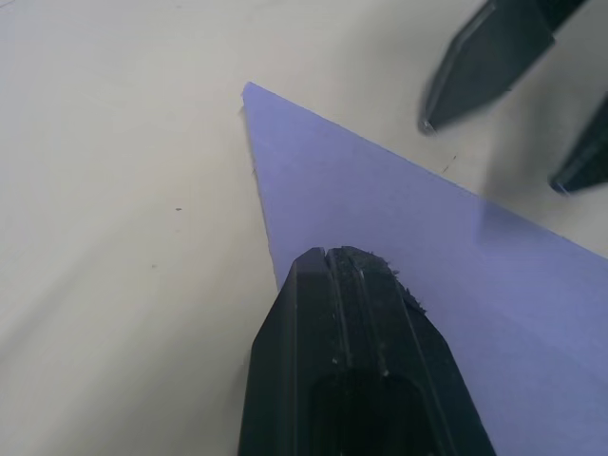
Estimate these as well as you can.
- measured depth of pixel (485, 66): 10.8 centimetres
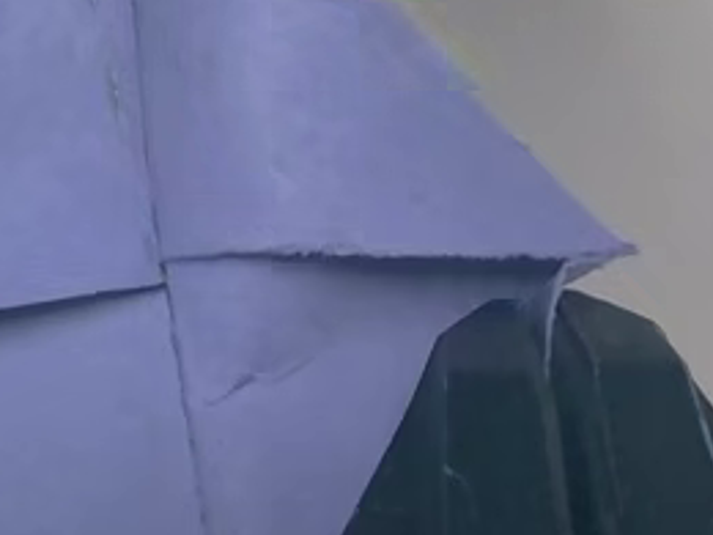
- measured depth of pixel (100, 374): 9.5 centimetres
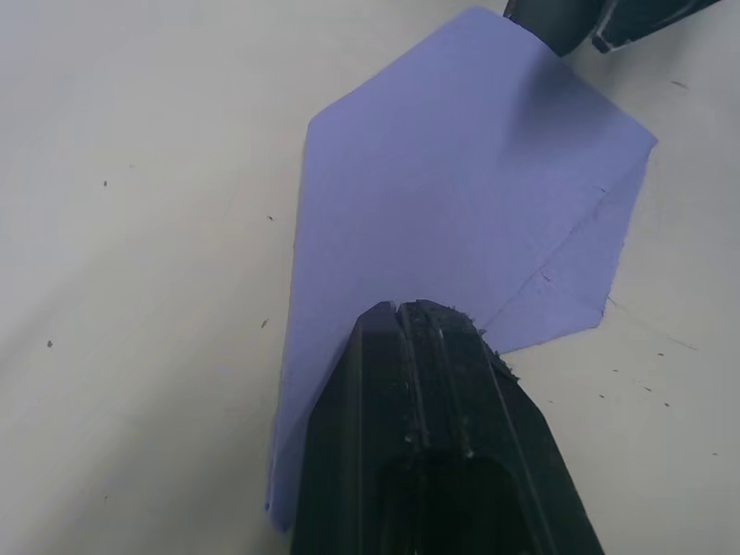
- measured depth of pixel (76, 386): 10.2 centimetres
